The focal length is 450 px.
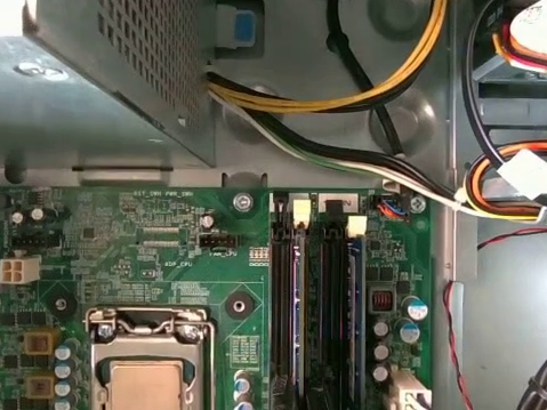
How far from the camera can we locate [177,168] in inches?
7.65

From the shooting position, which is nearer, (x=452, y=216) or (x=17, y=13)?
(x=17, y=13)

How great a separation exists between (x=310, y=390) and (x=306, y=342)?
1.67 inches

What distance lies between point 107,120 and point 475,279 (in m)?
0.163

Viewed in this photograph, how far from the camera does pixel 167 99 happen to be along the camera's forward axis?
11.2cm

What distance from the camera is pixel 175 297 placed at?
0.188 m

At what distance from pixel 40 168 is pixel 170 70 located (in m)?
0.112

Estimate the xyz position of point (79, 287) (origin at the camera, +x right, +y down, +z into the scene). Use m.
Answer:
(-0.081, 0.034, 0.188)

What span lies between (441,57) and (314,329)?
128 mm

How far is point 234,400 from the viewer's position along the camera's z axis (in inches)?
7.30

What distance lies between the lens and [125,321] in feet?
0.606

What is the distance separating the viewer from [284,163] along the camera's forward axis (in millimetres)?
197

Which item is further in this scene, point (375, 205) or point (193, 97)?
point (375, 205)

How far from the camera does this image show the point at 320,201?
0.610 feet

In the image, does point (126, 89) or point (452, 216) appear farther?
point (452, 216)

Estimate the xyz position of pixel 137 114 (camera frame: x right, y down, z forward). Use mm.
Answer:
(-27, -18, 90)

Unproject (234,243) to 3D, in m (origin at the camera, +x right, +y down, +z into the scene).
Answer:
(-0.016, 0.016, 0.185)

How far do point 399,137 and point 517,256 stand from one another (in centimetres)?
7.6

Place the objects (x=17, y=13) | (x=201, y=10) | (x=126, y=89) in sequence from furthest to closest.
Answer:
1. (x=201, y=10)
2. (x=126, y=89)
3. (x=17, y=13)

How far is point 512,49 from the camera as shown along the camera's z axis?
141 millimetres

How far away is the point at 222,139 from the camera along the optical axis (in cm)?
19.9

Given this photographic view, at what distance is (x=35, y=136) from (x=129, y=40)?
0.052 metres

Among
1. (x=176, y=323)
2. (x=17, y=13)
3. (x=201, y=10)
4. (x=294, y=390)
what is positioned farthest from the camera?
(x=176, y=323)
